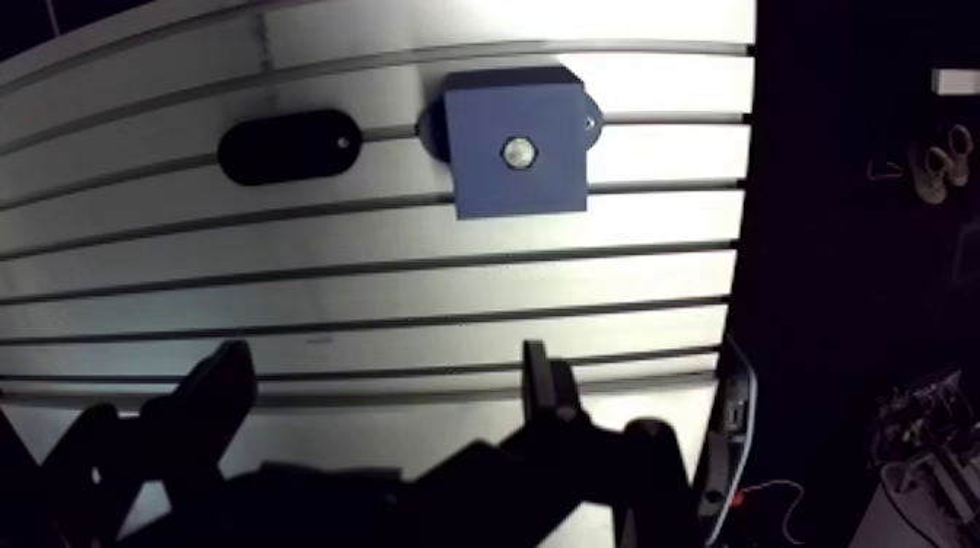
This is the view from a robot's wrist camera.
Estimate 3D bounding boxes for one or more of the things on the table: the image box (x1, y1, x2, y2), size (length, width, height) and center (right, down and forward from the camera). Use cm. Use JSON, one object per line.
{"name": "blue box", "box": [445, 67, 589, 219], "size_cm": [7.7, 7.4, 7.1], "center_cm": [1.5, -8.5, 32.5]}
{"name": "black oval plate", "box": [217, 109, 363, 187], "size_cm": [10.1, 4.2, 1.7], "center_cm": [-13.5, -8.6, 35.2]}

